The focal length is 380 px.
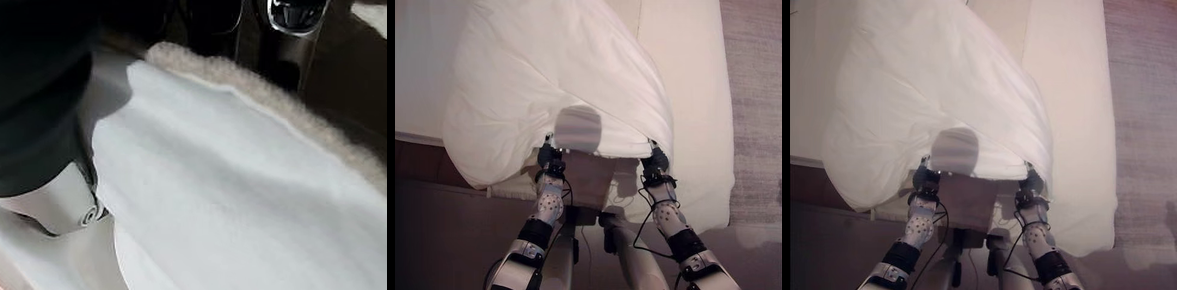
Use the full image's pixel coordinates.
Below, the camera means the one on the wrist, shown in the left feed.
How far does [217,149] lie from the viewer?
7.2cm

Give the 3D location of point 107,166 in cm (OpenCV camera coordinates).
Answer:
(-1.9, 0.5, 8.0)

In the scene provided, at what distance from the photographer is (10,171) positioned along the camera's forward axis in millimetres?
69

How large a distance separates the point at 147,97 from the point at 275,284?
0.144ft

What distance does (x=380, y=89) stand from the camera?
136 millimetres

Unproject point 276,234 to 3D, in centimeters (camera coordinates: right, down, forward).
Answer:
(1.5, 1.7, 7.0)

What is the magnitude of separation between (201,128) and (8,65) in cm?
3.5

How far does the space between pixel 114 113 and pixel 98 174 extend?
1.5cm

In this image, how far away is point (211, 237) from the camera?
7.3 centimetres

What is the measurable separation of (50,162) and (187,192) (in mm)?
28

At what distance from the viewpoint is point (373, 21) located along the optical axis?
0.433 ft

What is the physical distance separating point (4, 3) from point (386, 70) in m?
0.119

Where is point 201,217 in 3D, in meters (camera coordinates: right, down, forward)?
(0.002, 0.014, 0.073)

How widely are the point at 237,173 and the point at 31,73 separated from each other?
40 millimetres

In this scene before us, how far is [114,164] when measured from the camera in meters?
0.079

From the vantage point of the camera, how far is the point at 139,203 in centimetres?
7.9

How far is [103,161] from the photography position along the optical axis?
80 millimetres

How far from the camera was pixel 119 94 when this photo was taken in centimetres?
7.7
